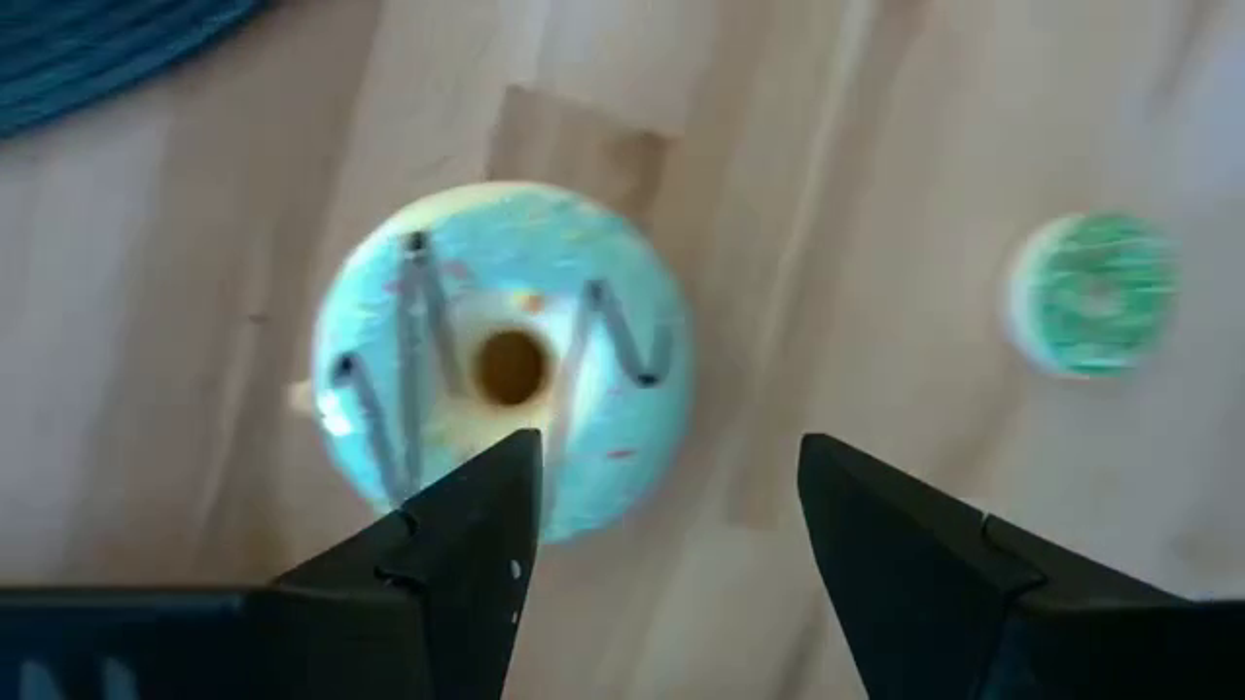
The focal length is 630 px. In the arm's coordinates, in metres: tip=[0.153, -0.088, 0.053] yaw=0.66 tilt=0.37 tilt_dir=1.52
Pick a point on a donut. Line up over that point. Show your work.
Donut: at (502, 323)
Spot straight below the gripper: (634, 431)
Offset right in the picture: about -0.028 m
Offset up in the picture: about 0.024 m
Picture right, in the arm's axes = (cos(yaw), sin(yaw)) = (cos(0.66), sin(0.66)) = (0.790, 0.613)
Picture up, in the arm's axes = (-sin(yaw), cos(yaw)) = (-0.613, 0.790)
Move = offset right * picture right + offset up * picture up = -0.028 * (0.790, 0.613) + 0.024 * (-0.613, 0.790) = (-0.037, 0.002) m
Target = tip + move = (0.153, -0.088) + (-0.037, 0.002) = (0.116, -0.086) m
Length of the move = sqrt((-0.037)^2 + 0.002^2) = 0.037 m
Lined up before the move (within 0.02 m)? 0.037 >= 0.02, so no
